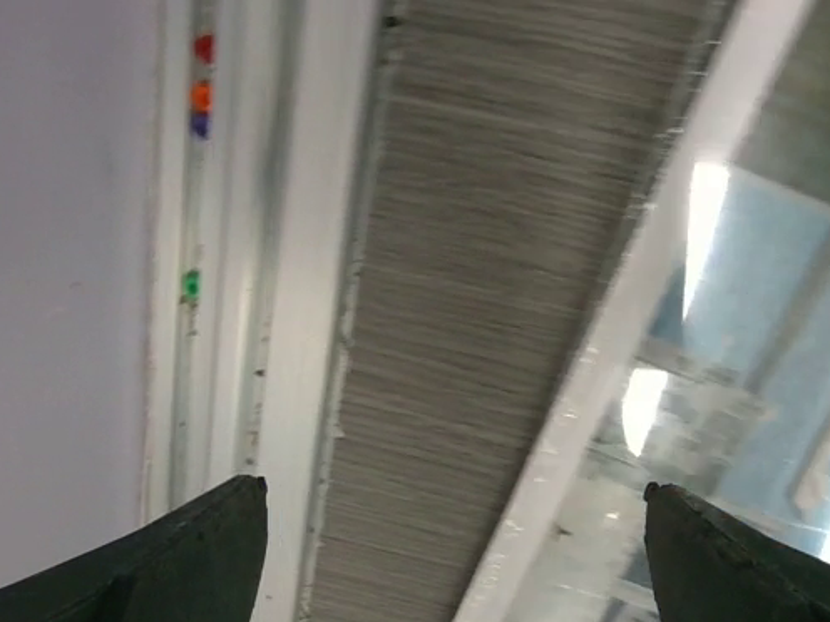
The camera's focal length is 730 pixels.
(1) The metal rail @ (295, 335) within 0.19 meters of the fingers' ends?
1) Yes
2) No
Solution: 1) Yes
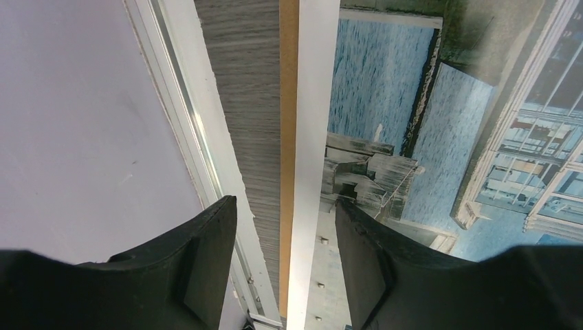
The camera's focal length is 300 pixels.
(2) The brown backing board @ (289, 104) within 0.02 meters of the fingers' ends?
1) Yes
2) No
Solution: 2) No
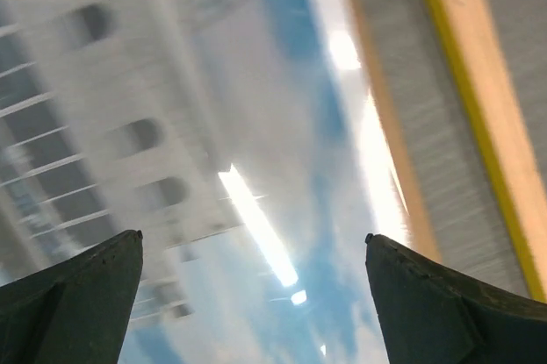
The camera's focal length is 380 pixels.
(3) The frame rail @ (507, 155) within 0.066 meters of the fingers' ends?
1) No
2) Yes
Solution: 1) No
